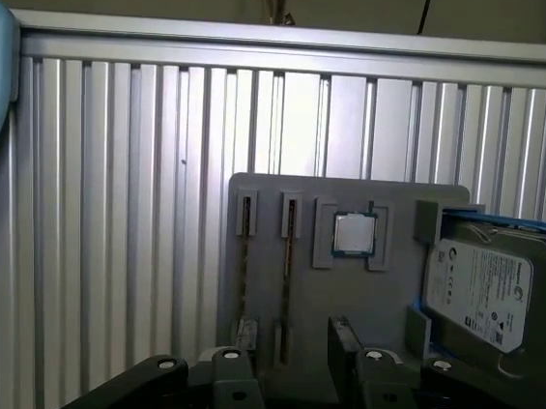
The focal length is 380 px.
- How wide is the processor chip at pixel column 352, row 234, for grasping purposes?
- 3.3 cm
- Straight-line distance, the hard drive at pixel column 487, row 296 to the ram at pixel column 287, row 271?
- 14.6 cm
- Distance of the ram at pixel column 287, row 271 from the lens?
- 32.0 cm
